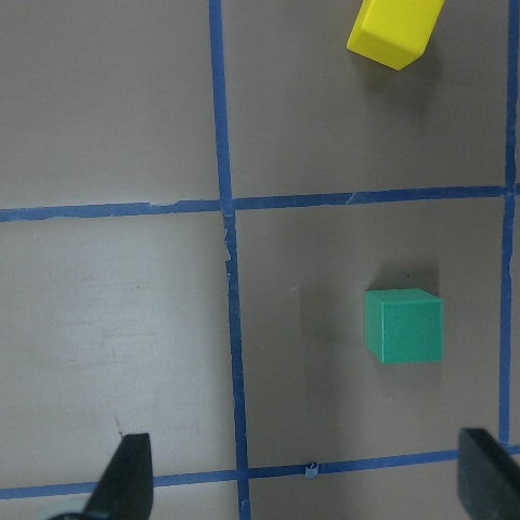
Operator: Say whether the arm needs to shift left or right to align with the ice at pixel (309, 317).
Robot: no ice visible
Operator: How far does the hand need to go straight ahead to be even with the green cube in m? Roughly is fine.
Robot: 0.23
